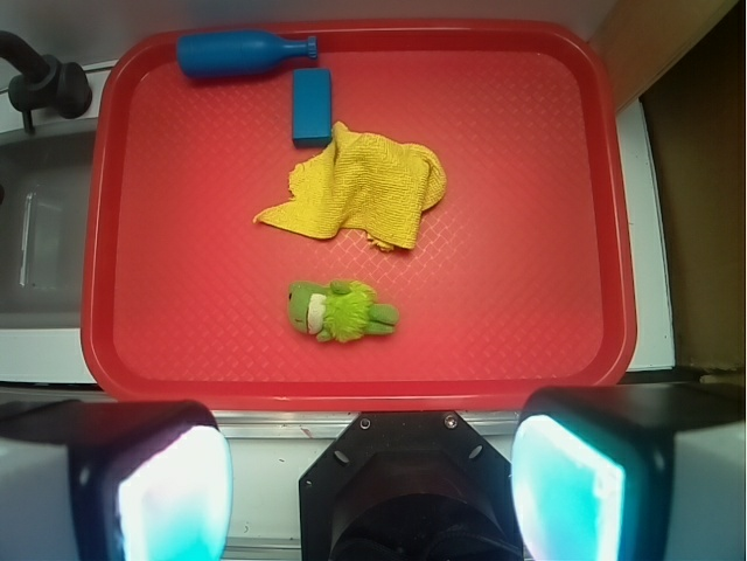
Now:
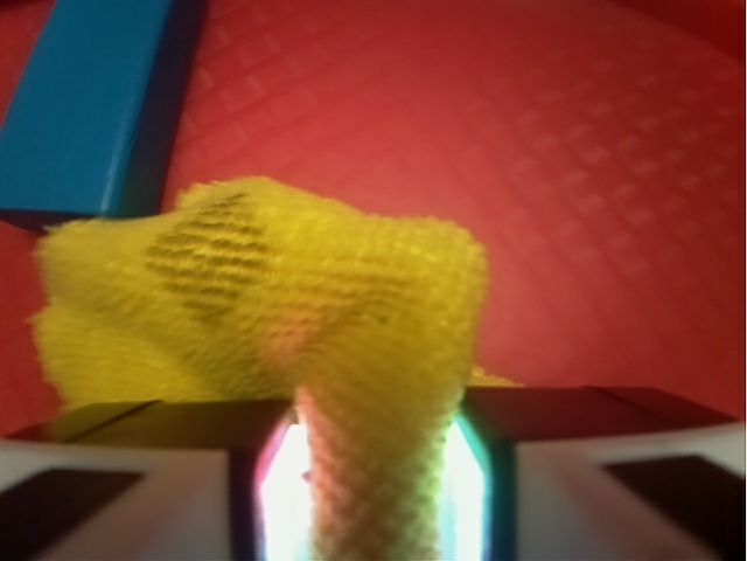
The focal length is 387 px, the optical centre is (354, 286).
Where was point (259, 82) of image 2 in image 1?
[354, 91]
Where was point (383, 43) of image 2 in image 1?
[387, 73]
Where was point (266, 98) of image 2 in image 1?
[357, 96]
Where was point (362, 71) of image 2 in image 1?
[383, 82]
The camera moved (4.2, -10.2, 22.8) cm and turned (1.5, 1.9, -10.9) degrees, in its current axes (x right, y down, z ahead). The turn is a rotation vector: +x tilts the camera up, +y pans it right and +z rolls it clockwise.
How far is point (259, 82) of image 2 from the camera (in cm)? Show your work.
Same point in image 1: (354, 91)
Lens distortion: small
With the camera's turn undone = (354, 91) rotated by (-1.5, -1.9, 10.9) degrees = (377, 106)
Shift in x = 377 − 259 = 118 px
Pixels from centre = 377 − 354 = 23 px
Depth = (focal length × move right − pixels from centre × move ahead) / shift = (387 × 4.2 − 23 × 22.8) / 118 = (1625.4 − 524.4) / 118 = 1101 / 118 = 9.3 cm
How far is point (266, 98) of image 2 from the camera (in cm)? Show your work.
Same point in image 1: (357, 96)
Lens distortion: small
With the camera's turn undone = (357, 96) rotated by (-1.5, -1.9, 10.9) degrees = (379, 111)
Shift in x = 379 − 266 = 113 px
Pixels from centre = 379 − 354 = 25 px
Depth = (focal length × move right − pixels from centre × move ahead) / shift = (387 × 4.2 − 25 × 22.8) / 113 = (1625.4 − 570) / 113 = 1055.4 / 113 = 9.3 cm
